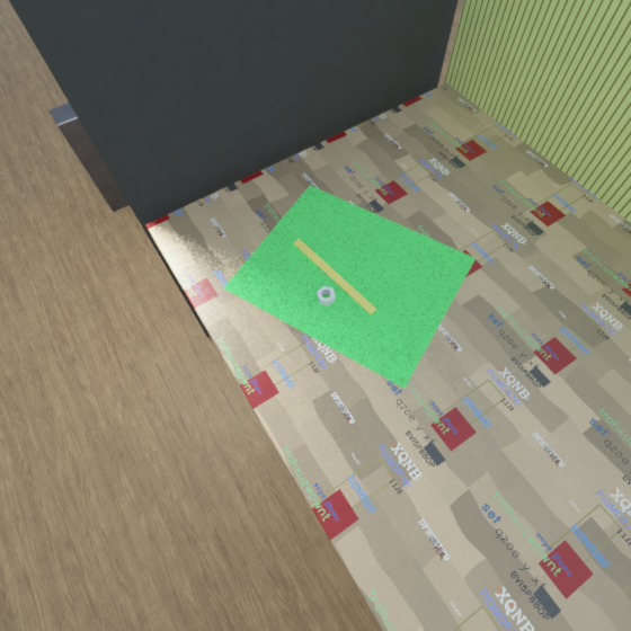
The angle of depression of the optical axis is 62 deg.
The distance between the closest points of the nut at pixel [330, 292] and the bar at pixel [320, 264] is 2.4 cm.
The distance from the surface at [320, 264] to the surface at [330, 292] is 9.3 cm.
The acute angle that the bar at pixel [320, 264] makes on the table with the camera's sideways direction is 49 deg.
